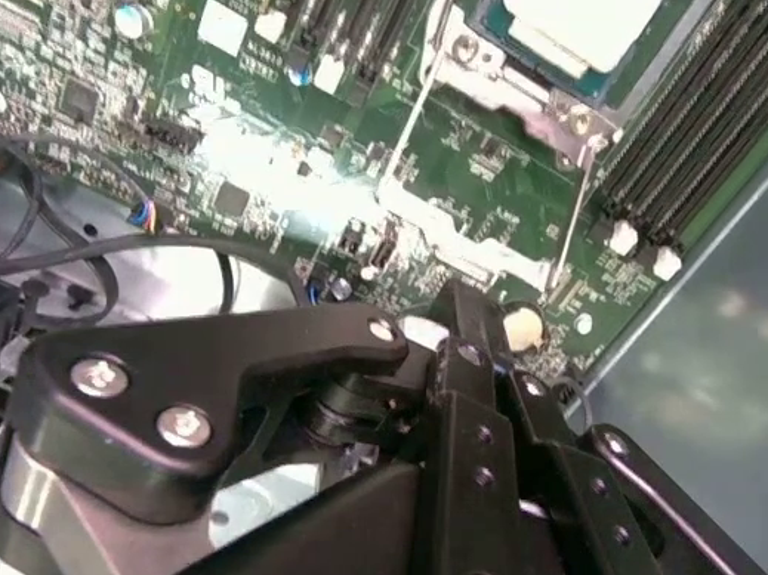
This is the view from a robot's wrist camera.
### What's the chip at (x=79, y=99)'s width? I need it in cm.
I'd say 1.2 centimetres.

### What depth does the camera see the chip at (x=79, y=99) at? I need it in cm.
Looks like 20.1 centimetres.

